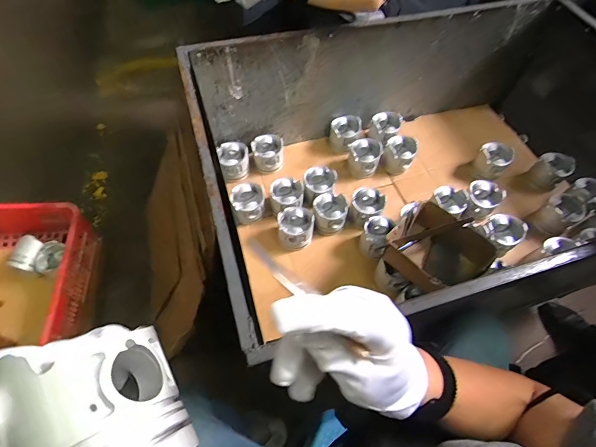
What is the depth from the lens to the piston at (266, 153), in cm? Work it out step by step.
Opposite edges: (266, 134), (266, 173)
Real size across the view ~ 11.8 cm
Size in the image = 173 - 134 = 39 px
Focal length ~ 360 px
Distance = focal length * real size / size in the image = 360 * 11.8 / 39 = 108.9 cm
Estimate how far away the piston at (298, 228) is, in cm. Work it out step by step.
Opposite edges: (295, 206), (295, 251)
Real size across the view ~ 11.9 cm
Size in the image = 251 - 206 = 45 px
Distance = focal length * real size / size in the image = 360 * 11.9 / 45 = 95.2 cm
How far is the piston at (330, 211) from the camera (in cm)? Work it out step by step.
Opposite edges: (330, 192), (330, 235)
Real size across the view ~ 11.8 cm
Size in the image = 235 - 192 = 43 px
Distance = focal length * real size / size in the image = 360 * 11.8 / 43 = 98.8 cm
